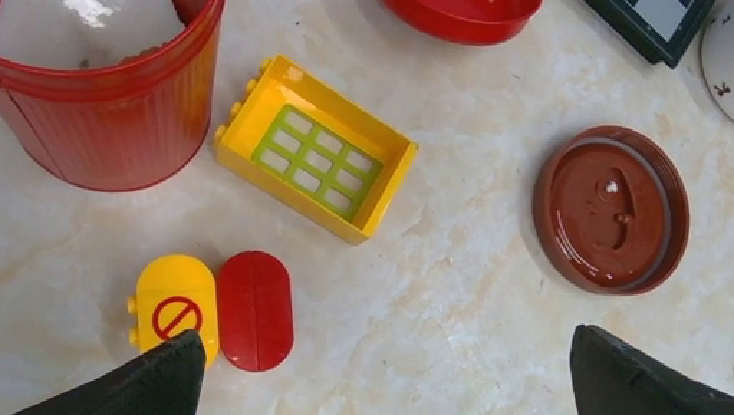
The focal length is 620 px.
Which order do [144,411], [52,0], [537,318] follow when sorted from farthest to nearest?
[537,318] → [52,0] → [144,411]

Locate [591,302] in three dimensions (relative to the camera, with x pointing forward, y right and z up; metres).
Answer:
(0.414, 0.153, -0.065)

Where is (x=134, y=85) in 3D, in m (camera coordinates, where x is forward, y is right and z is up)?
(0.225, -0.081, 0.042)

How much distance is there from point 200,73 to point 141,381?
0.593 feet

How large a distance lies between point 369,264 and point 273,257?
70mm

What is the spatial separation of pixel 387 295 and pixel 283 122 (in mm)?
121

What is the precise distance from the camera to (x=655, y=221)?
431 millimetres

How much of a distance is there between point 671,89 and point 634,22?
0.06m

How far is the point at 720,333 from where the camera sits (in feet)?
1.44

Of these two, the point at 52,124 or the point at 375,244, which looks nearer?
the point at 52,124

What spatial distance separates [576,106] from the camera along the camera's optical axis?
0.45m

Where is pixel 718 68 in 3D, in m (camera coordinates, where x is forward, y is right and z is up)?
(0.464, 0.265, 0.104)

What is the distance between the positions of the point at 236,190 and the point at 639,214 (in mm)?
276

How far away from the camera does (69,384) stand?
0.32m

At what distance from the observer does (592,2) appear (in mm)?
458

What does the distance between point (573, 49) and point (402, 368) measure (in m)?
0.26

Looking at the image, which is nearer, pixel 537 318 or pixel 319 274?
pixel 319 274

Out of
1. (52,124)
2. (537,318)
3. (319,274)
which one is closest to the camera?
(52,124)

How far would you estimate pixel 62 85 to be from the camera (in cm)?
21.1

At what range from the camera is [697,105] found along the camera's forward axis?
0.48 meters

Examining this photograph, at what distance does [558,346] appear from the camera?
40.0 centimetres

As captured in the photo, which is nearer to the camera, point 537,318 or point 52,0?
point 52,0

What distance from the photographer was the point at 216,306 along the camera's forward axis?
12.45 inches
